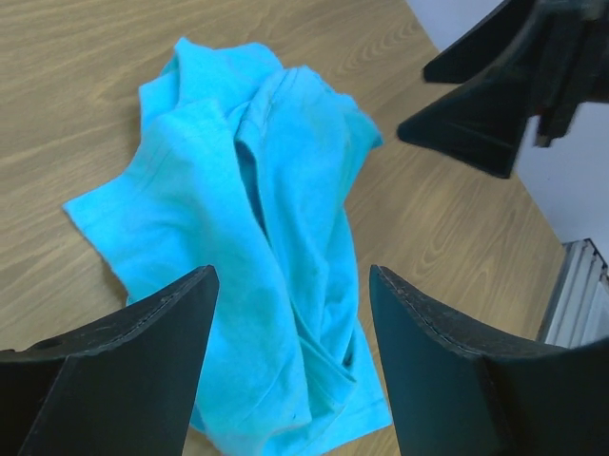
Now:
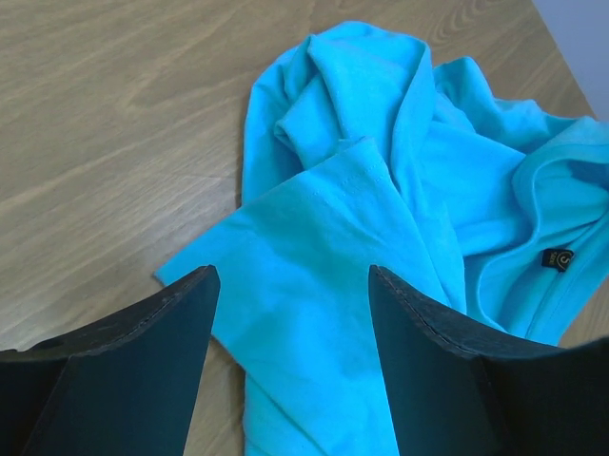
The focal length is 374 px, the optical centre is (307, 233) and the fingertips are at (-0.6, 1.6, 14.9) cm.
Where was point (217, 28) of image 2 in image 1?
[169, 47]
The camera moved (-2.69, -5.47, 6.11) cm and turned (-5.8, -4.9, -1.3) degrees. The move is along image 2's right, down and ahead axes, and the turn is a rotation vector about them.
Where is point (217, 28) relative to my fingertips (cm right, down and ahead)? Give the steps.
In image 1: (169, 47)
Lens distortion: small
With the camera's turn undone = (169, 47) rotated by (5.8, 4.9, 1.3) degrees = (202, 0)
Parallax in y = 0 − 28 = -28 px
Pixels from centre = 0 − 233 = -233 px
Depth = (focal length × move down − pixels from centre × move ahead) ÷ parallax = (374 × (-5.47) − (-233) × 6.11) ÷ (-28) = (-2045.78 − (-1423.63)) ÷ (-28) = -622.15 ÷ (-28) = 22.2 cm
Right of the camera ≈ -5.4 cm
Down from the camera ≈ -12.3 cm
From the fingertips = (right, down, depth) − fingertips = (-5.4, -12.3, 22.2) − (-0.6, 1.6, 14.9) = (-4.8, -13.9, 7.3) cm
Between the fingers? no
